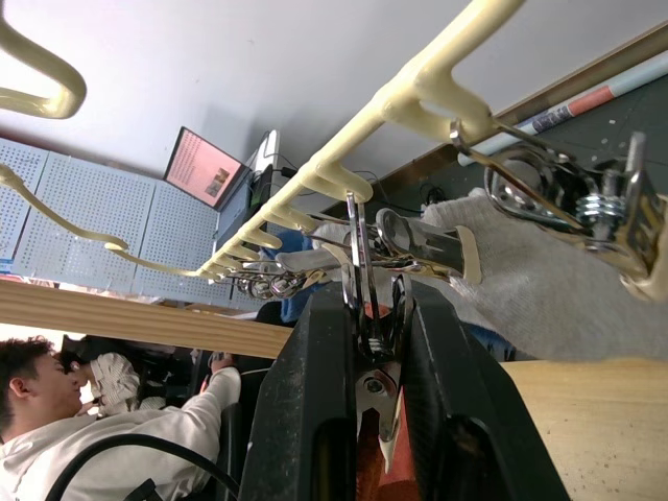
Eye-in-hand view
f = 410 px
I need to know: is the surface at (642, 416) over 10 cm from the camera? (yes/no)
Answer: Yes.
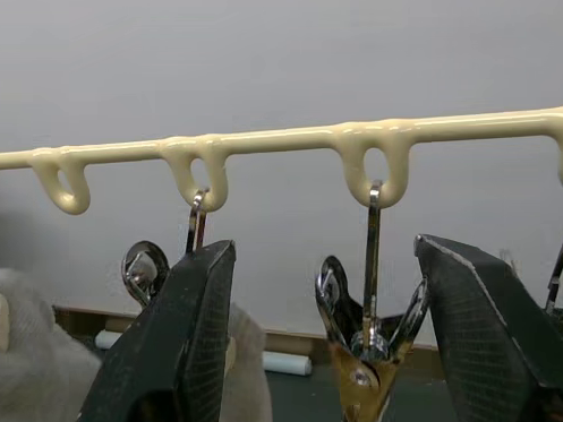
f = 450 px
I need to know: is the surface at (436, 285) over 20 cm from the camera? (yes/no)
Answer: No.
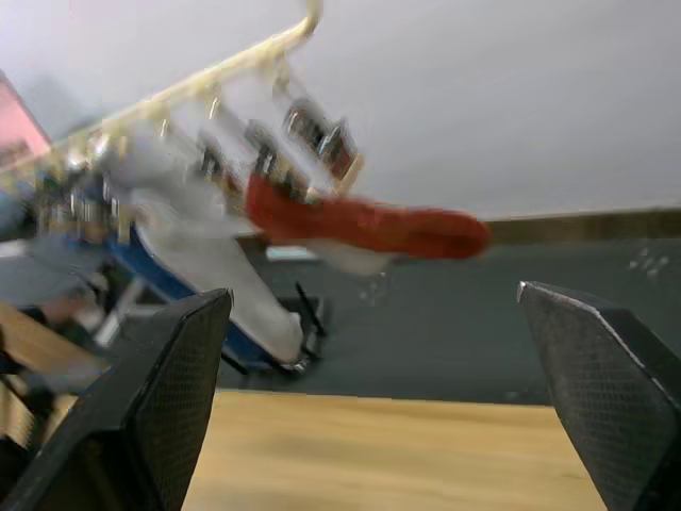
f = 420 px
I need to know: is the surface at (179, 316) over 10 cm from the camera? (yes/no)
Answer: No.
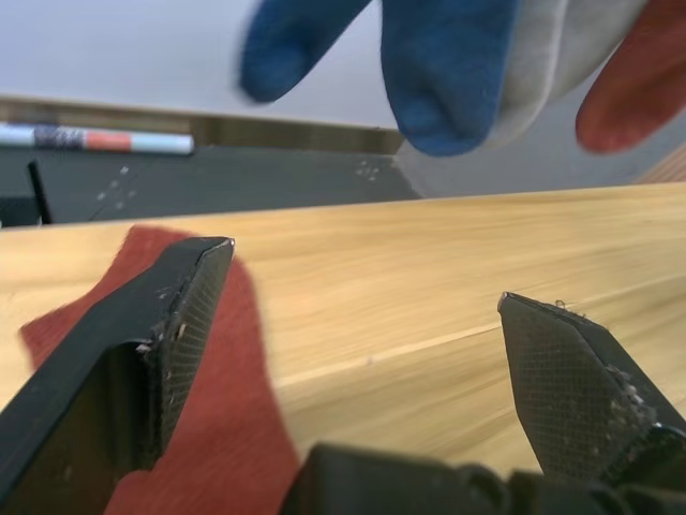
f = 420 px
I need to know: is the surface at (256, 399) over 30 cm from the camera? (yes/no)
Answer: No.
